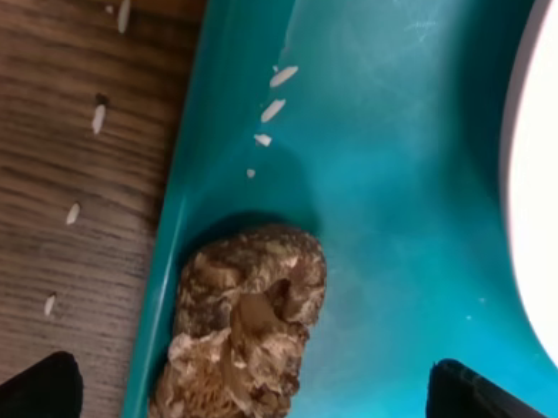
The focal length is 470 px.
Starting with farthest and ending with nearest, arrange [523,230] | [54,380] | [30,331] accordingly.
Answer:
[30,331]
[523,230]
[54,380]

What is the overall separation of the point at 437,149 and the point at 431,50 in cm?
2.3

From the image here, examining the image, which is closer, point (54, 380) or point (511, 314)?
point (54, 380)

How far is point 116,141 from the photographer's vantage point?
0.366 ft

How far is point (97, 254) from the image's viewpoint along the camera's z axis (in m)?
0.12

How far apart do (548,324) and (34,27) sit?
0.14m

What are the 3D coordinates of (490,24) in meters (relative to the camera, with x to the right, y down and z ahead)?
(0.046, -0.041, 0.104)

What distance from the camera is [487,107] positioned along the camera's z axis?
0.11 m

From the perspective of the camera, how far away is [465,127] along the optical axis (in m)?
0.11

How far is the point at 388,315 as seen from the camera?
5.22 inches

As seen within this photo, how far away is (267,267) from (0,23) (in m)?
0.08

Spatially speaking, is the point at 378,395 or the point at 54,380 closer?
the point at 54,380

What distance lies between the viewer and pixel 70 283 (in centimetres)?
12.5

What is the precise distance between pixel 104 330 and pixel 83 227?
1.29 inches

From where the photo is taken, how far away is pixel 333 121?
4.33 inches

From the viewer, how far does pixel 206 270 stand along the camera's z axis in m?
0.10

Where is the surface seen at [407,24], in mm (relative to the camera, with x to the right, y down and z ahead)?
(28, -40, 103)

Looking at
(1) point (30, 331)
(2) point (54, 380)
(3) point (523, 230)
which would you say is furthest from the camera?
(1) point (30, 331)

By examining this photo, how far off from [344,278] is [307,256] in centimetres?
2.4

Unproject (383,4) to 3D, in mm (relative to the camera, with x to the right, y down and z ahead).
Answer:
(22, -44, 101)

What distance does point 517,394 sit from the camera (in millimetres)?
147

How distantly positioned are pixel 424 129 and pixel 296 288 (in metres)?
0.05

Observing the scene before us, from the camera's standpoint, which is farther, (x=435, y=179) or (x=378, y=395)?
(x=378, y=395)
